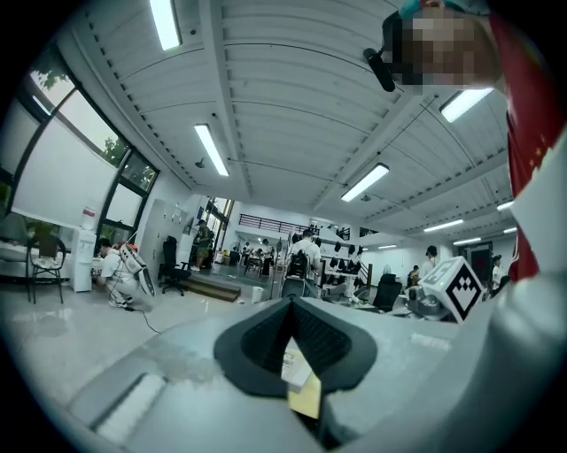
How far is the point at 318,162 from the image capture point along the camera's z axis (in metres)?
2.122

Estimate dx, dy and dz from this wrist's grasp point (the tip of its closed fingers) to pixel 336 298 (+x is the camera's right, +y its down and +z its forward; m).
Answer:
(0.822, 1.112, 1.877)

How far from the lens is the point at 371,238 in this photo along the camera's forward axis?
449.1 cm

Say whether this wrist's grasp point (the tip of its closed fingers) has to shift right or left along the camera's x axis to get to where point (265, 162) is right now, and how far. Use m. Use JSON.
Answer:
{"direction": "left", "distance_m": 0.394}

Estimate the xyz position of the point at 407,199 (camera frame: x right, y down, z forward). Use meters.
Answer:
(2.790, -0.665, 2.426)

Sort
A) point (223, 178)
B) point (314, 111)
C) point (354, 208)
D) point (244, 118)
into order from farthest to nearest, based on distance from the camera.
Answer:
point (354, 208) > point (223, 178) > point (244, 118) > point (314, 111)

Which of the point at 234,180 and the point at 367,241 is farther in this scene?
the point at 367,241

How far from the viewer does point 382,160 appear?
169.9 cm

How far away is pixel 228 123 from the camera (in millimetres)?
1379

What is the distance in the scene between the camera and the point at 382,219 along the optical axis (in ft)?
11.662

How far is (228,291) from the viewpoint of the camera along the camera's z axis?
2863 millimetres

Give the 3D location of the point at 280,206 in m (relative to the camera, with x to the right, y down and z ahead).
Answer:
(-0.155, -0.616, 3.750)

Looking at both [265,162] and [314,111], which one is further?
[265,162]

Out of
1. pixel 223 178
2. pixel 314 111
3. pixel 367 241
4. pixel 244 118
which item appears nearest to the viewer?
pixel 314 111

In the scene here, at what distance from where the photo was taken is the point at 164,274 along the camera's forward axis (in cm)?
206.0

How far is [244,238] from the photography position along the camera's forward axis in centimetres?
472.7

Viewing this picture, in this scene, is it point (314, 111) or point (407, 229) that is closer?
point (314, 111)

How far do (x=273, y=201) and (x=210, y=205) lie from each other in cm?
261.3

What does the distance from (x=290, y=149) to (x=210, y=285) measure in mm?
3335

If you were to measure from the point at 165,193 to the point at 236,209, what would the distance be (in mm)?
2490

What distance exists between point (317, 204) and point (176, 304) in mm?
3639

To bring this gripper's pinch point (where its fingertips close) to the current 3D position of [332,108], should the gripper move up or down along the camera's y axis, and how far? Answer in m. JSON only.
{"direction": "up", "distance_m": 1.422}

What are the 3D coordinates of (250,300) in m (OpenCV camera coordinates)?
(-0.827, 1.682, 2.839)

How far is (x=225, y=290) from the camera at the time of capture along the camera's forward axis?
2.850 m

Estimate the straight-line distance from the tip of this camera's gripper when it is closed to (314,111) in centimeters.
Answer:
186.8

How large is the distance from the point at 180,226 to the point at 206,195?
126.1cm

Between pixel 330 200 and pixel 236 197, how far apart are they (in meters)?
2.584
